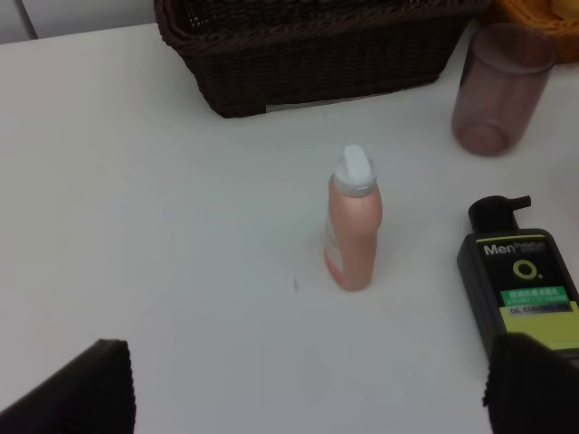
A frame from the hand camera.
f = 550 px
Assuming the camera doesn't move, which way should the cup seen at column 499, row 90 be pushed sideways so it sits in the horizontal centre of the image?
left
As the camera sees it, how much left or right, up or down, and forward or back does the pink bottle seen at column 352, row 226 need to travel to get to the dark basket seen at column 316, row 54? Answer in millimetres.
19 left / 150 up / 128 forward
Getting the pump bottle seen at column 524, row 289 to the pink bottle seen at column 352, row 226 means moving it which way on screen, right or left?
left
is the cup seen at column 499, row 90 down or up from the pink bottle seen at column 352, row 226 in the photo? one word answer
up
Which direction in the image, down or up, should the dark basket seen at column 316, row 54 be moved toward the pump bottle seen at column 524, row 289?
down
